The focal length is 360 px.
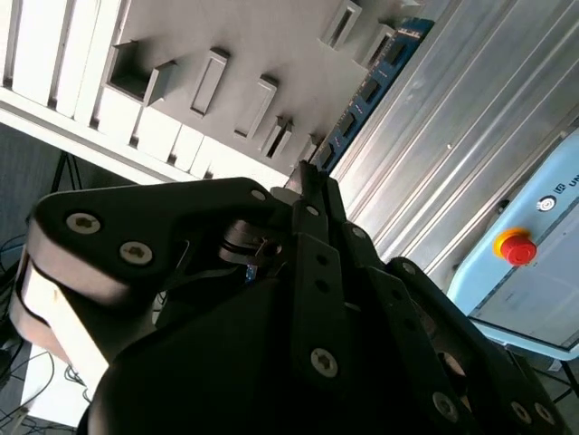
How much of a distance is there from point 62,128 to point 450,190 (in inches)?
15.62

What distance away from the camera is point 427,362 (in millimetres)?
77

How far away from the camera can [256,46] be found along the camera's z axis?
0.301 m

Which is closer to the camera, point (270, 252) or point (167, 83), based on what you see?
point (270, 252)

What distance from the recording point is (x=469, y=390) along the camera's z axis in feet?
0.307

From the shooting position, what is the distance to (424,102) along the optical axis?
1.080ft

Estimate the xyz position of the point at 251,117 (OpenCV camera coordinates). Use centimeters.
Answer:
(-3.4, -8.8, 32.5)

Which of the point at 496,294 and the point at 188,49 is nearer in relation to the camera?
the point at 188,49

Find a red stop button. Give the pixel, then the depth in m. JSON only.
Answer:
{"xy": [516, 246], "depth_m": 0.340}

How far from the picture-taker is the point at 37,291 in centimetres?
7.8

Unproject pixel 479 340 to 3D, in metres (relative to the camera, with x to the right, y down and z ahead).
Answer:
(0.055, 0.036, 0.102)

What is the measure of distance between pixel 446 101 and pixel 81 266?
0.339m

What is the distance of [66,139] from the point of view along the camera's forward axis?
351 mm

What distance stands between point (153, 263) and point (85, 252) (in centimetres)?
1.3

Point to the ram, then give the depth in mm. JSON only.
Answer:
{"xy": [375, 85], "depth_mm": 161}

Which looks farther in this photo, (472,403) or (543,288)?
(543,288)

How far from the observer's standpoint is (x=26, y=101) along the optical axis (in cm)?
33.5

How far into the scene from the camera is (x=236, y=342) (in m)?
0.070

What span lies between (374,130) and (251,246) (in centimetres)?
26.2
